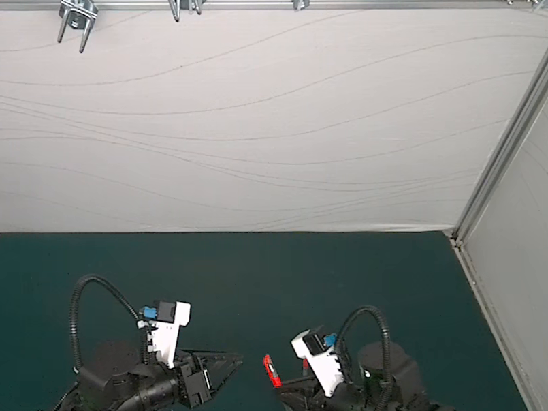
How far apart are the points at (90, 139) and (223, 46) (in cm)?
34.4
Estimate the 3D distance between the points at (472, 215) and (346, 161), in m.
0.377
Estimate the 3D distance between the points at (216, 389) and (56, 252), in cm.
69.1
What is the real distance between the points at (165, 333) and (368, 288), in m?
0.653
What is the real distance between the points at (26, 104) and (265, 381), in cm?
72.0
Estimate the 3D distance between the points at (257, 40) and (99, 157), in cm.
40.9
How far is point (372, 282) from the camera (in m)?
1.169
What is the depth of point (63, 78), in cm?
95.4
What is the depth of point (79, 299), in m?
0.583
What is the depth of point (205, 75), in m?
0.944
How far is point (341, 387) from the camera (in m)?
0.712
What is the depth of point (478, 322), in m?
1.096
